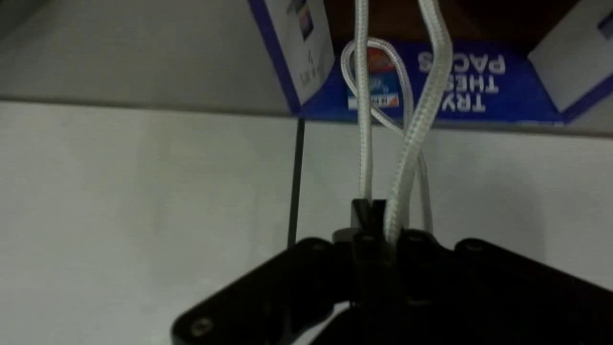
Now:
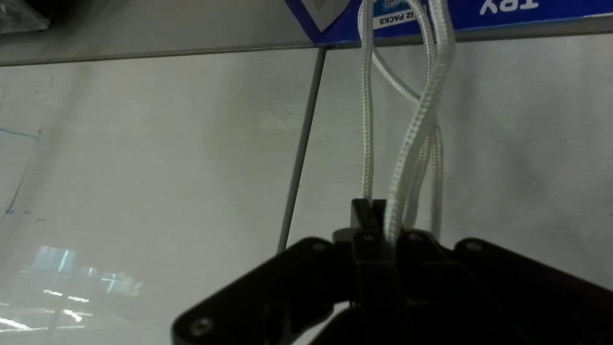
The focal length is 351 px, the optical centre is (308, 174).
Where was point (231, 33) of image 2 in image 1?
[194, 90]
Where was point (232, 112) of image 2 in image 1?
[207, 182]
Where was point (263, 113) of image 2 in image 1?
[244, 186]
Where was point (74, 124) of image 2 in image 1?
out of view
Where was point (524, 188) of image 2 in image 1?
hidden
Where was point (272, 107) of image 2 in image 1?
[253, 179]
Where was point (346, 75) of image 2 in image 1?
[328, 150]
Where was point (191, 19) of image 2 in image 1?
[142, 66]
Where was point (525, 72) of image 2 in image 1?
[478, 162]
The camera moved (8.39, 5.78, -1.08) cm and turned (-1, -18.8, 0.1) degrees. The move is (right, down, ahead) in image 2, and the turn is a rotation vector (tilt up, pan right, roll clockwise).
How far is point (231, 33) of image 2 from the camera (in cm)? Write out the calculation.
Match in image 1: (194, 90)
Lens distortion: small
Corrected for the turn = (194, 90) rotated by (1, 18.8, -0.1) degrees = (313, 88)
Disparity in x = 313 − 231 = 82 px
Pixels from centre = 313 − 308 = 5 px
Depth = (focal length × move right − pixels from centre × move ahead) / disparity = (351 × 8.39 − 5 × (-1.08)) / 82 = (2944.89 − (-5.4)) / 82 = 2950.29 / 82 = 36.0 cm
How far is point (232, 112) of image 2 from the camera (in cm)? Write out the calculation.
Match in image 1: (207, 182)
Lens distortion: small
Corrected for the turn = (207, 182) rotated by (1, 18.8, -0.1) degrees = (325, 176)
Disparity in x = 325 − 232 = 93 px
Pixels from centre = 325 − 308 = 17 px
Depth = (focal length × move right − pixels from centre × move ahead) / disparity = (351 × 8.39 − 17 × (-1.08)) / 93 = (2944.89 − (-18.36)) / 93 = 2963.25 / 93 = 31.9 cm
